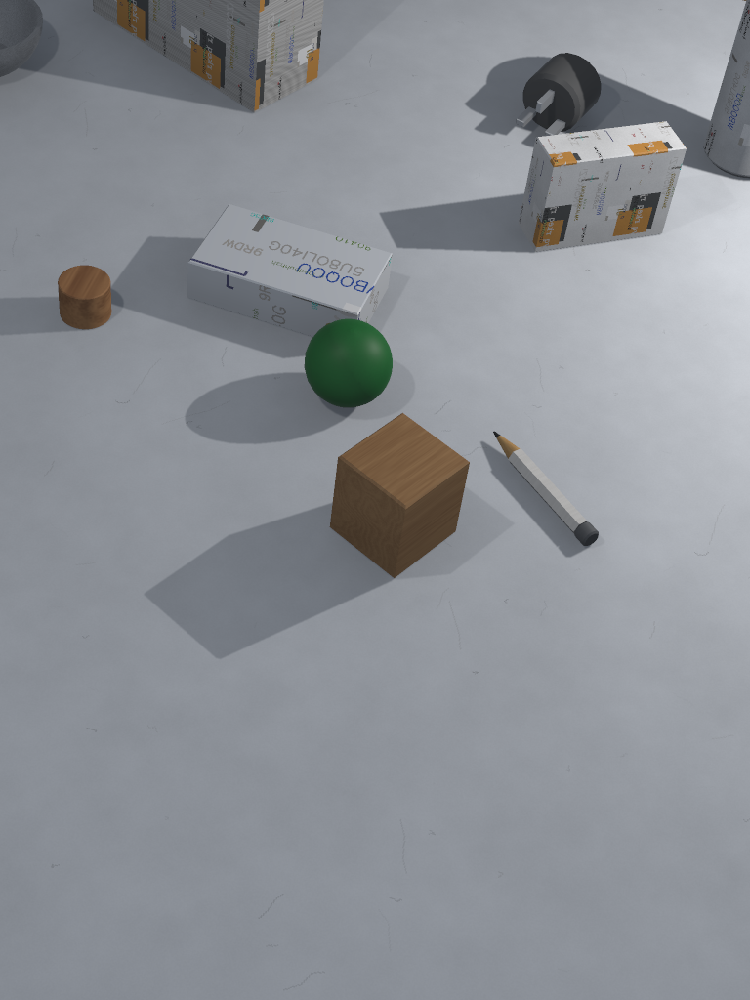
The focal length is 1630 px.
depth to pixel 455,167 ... 106.4 centimeters.
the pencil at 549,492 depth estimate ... 86.3 centimeters.
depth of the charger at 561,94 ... 107.6 centimeters.
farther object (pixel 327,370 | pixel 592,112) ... Pixel 592,112.
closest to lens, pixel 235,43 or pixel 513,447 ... Pixel 513,447.
